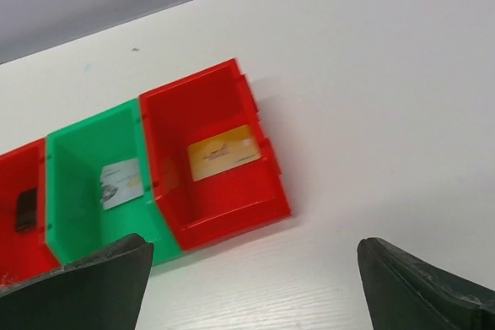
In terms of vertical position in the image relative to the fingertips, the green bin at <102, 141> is further up.
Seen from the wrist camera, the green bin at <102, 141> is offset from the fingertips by 19.0 cm to the left.
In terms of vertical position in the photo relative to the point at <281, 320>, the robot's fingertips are further up.
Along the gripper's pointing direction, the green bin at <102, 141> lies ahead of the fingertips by 25.7 cm.
